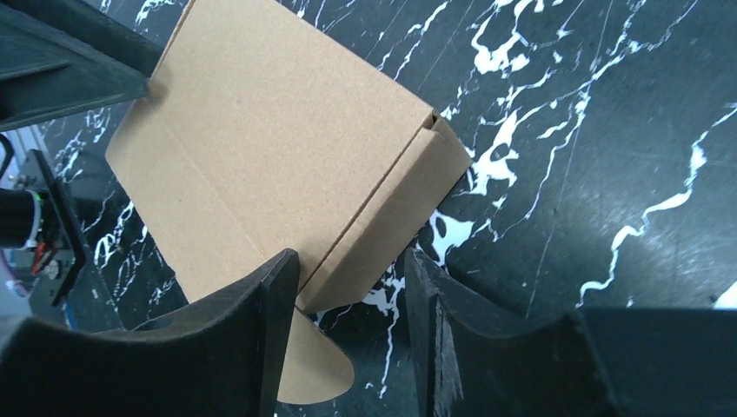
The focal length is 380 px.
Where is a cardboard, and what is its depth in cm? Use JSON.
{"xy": [277, 152], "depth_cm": 16.7}
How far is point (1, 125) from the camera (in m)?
0.189
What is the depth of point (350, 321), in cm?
19.8
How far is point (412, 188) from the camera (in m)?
0.147
